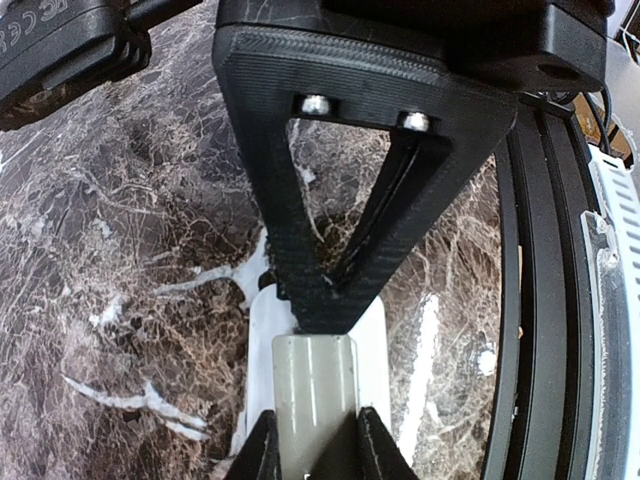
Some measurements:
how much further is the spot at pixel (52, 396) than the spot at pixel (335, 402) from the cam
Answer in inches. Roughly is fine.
1 inch

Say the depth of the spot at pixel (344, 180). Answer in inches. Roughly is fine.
7 inches

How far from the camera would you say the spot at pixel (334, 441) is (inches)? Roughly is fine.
3 inches

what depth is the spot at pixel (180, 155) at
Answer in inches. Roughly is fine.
7 inches

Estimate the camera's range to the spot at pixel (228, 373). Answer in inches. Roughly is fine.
5 inches

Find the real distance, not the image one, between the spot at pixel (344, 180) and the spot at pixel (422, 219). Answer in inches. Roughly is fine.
4 inches

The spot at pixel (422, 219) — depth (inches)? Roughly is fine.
3 inches

